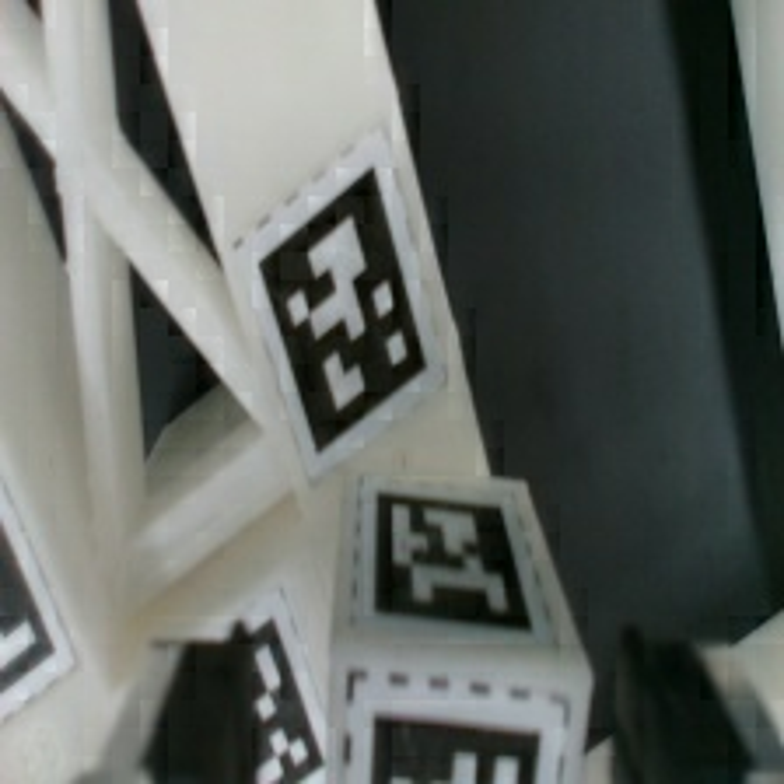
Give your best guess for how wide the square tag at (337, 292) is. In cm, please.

2.5 cm

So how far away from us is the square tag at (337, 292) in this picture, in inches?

3.5 in

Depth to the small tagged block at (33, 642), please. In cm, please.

10.1 cm

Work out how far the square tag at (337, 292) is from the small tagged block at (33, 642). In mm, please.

68 mm

